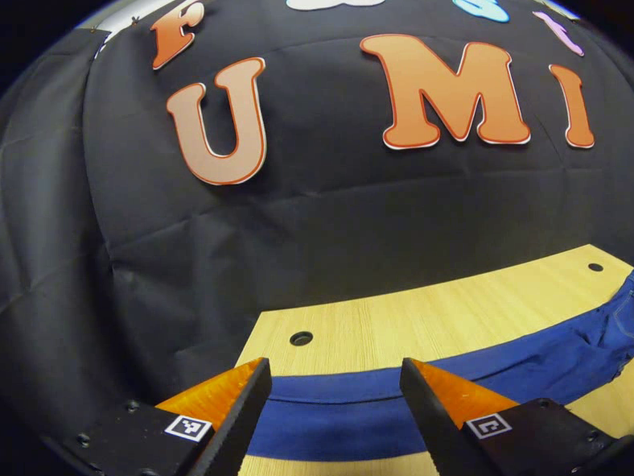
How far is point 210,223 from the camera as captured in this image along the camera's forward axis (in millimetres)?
591

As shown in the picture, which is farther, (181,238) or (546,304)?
(181,238)

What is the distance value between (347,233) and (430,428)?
1.707 feet

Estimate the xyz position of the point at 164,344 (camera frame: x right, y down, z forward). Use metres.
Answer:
(-0.479, 0.360, 0.631)

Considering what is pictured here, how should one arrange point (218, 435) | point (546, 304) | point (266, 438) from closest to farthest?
point (218, 435), point (266, 438), point (546, 304)

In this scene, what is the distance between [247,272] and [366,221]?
32.6 centimetres

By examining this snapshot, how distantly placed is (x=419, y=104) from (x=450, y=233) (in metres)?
0.35

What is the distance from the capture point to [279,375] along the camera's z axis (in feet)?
1.51

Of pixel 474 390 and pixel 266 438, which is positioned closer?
pixel 474 390

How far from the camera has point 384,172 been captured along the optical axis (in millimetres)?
516

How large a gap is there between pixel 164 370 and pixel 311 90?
37.62 inches

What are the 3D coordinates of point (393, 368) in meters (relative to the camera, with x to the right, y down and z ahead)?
(0.139, 0.271, 0.402)

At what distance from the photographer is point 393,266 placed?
611mm

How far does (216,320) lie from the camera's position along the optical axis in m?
0.67

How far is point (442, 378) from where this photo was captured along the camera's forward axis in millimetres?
104

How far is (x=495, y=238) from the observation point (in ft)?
1.80

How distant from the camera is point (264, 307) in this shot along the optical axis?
2.188 feet

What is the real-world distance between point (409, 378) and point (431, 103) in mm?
538

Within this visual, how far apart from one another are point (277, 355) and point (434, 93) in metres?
0.73

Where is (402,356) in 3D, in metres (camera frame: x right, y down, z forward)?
(0.166, 0.261, 0.434)

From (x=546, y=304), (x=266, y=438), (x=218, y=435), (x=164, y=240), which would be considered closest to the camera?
(x=218, y=435)

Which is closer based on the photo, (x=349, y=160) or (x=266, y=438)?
(x=266, y=438)

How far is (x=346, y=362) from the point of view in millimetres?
460
